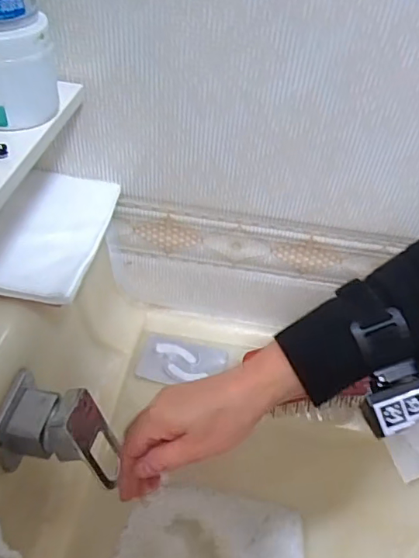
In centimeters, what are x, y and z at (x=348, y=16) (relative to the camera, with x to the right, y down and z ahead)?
(10.3, -19.4, 36.3)

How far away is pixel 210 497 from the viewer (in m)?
0.590

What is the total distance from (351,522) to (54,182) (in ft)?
1.534

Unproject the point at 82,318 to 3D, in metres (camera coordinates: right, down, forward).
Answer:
(-0.135, 0.042, 0.528)

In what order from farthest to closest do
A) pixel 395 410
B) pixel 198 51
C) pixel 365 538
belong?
pixel 365 538
pixel 198 51
pixel 395 410

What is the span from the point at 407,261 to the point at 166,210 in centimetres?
24.7

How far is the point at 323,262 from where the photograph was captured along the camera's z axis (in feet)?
1.722

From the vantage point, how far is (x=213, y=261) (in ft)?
1.792

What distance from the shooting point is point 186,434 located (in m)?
0.362

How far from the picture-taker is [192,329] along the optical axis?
23.30 inches

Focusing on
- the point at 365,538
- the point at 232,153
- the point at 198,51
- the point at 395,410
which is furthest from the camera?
the point at 365,538

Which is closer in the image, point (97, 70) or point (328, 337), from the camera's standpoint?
point (328, 337)

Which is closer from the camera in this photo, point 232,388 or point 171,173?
point 232,388

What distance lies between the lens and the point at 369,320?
1.123ft

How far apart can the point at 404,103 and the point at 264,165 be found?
0.417 feet

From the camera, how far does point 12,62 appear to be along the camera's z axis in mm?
320

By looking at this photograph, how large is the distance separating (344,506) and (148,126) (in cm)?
44.6

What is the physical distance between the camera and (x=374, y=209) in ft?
1.541

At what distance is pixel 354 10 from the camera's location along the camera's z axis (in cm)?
36.0

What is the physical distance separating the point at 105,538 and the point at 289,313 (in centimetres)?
32.0

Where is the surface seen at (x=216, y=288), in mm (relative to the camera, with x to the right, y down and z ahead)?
(8, 11, 570)

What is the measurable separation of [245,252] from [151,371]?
0.167 meters

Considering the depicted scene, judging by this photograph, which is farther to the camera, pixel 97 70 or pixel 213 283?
pixel 213 283
